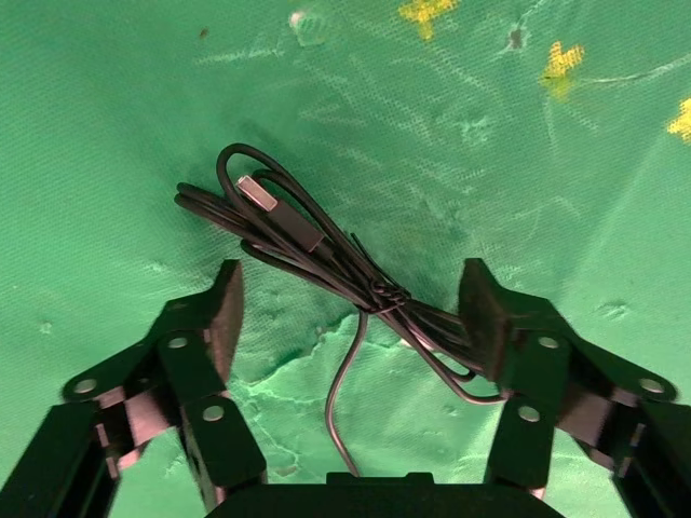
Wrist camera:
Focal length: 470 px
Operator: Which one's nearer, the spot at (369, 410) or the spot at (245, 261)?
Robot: spot at (245, 261)
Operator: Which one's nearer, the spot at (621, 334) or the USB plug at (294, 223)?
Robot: USB plug at (294, 223)
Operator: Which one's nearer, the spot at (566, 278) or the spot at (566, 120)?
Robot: spot at (566, 120)
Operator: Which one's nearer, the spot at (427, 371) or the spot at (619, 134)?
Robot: spot at (619, 134)
